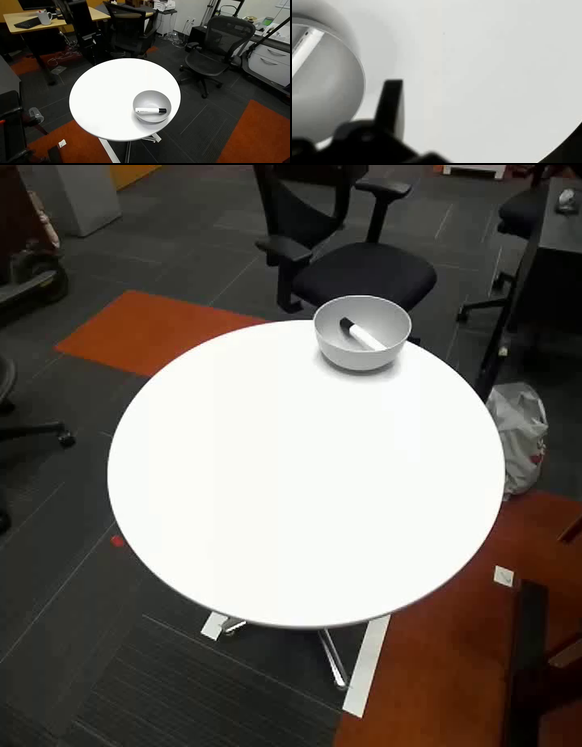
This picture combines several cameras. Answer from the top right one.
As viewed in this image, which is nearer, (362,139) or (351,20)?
(362,139)

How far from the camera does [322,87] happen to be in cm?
54.5

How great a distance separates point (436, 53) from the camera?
1.924ft

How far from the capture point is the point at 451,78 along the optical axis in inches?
24.31

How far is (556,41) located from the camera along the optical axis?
632 millimetres

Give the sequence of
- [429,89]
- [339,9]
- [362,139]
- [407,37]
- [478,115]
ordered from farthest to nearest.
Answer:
[478,115] → [429,89] → [407,37] → [339,9] → [362,139]

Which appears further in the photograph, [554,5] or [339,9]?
[554,5]

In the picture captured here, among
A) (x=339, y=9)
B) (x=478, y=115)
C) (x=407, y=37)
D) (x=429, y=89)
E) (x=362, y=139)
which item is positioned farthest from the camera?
(x=478, y=115)

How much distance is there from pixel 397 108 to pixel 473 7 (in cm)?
44.5

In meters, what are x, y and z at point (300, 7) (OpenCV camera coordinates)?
(-0.166, -0.090, 0.492)

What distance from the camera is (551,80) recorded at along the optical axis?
0.67m

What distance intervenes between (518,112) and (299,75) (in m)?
0.36

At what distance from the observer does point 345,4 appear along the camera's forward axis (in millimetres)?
508

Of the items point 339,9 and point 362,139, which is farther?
point 339,9

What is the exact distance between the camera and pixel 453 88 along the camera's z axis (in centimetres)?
62.9

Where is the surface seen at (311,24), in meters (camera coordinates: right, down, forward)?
(-0.139, -0.063, 0.453)

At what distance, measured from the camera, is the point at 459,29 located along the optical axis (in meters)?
0.57

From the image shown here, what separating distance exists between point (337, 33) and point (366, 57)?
55 mm

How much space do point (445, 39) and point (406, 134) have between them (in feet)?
0.57

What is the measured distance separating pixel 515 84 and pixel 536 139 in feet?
0.44

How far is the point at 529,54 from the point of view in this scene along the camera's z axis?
632mm

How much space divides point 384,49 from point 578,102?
0.36 m

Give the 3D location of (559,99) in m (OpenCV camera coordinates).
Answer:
(0.207, 0.030, 0.699)
